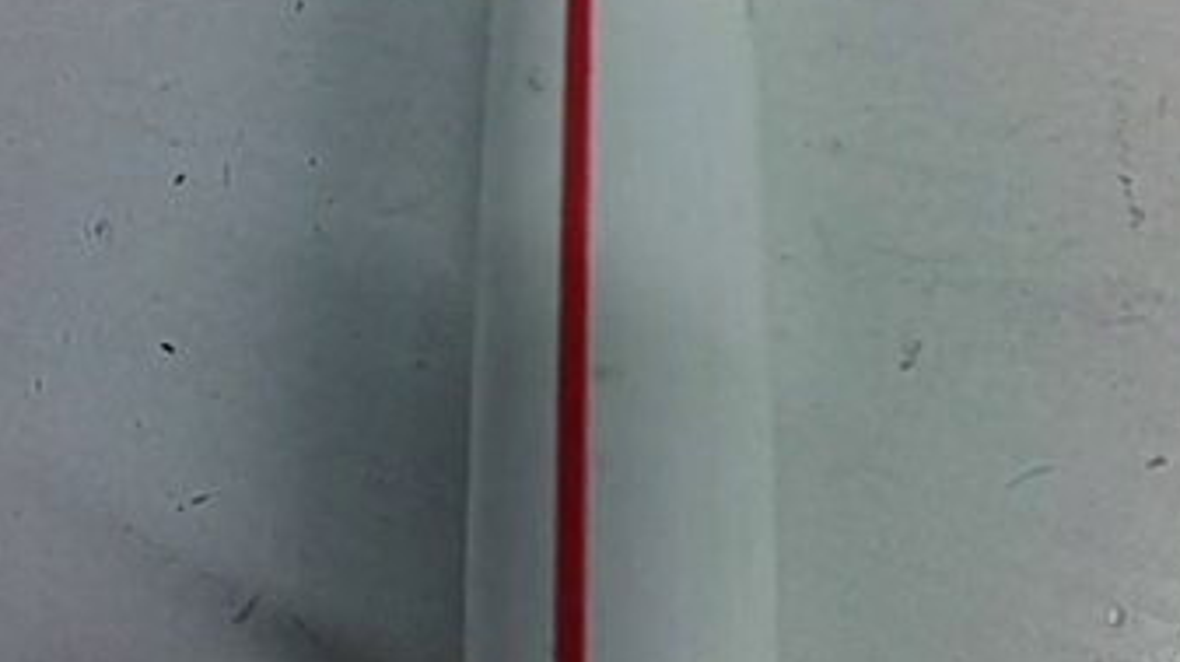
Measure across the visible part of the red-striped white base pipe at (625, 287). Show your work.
Real span: about 2.6 cm
Opposite edges: (481, 287), (758, 287)
Span in pixels = 758 - 481 = 277 px
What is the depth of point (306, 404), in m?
0.12
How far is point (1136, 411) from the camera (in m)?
0.10
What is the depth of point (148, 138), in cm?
14.3
